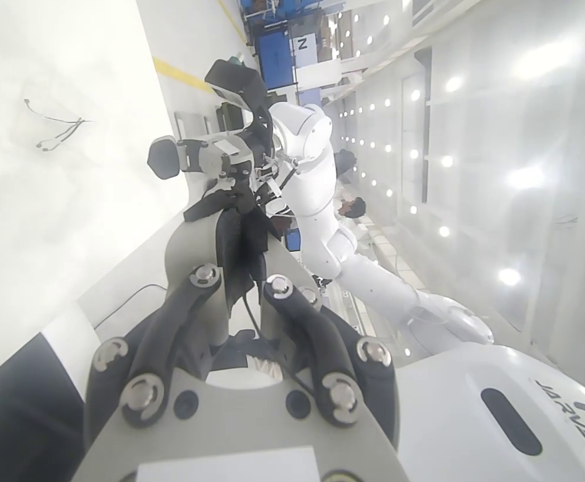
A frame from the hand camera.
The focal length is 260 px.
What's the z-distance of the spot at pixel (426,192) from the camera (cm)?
592.3 cm.

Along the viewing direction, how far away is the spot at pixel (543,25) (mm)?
3789 mm.

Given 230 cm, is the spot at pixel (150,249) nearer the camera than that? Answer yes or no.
Yes.

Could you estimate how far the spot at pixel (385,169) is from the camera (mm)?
7010 mm.

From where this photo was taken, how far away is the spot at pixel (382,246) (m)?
6.957 m.

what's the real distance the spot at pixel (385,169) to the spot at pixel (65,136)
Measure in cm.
738.9 cm.

